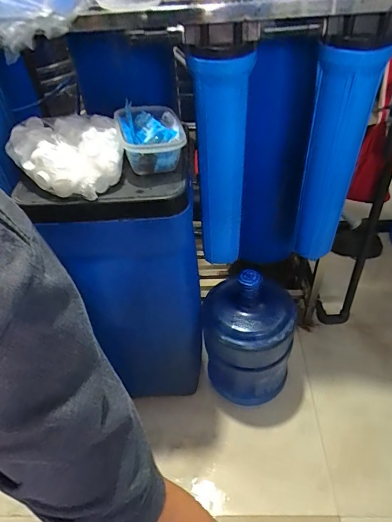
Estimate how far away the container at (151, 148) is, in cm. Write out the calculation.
Opposite edges: (121, 139), (186, 139)
True size: about 12.5 cm
Size in the image = 186 - 121 = 65 px
Focal length: about 370 px
Distance = focal length * true size / size in the image = 370 * 12.5 / 65 = 71.2 cm
